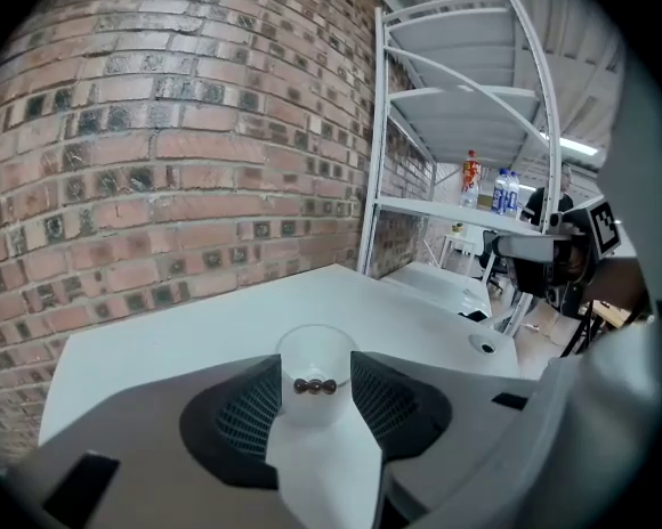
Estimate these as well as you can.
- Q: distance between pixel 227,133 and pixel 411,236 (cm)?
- That's roughly 132.1 cm.
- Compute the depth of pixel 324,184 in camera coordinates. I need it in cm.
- About 51.2 cm.
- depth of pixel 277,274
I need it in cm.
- It's about 48.8 cm away.
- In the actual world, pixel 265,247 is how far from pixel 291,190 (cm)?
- roughly 17.0 cm
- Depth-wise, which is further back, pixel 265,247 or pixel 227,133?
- Pixel 265,247 is more distant.
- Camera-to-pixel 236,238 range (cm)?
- Close to 36.7 cm.
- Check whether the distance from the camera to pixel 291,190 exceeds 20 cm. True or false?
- true
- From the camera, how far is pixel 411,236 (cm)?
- Roughly 128.8 cm.
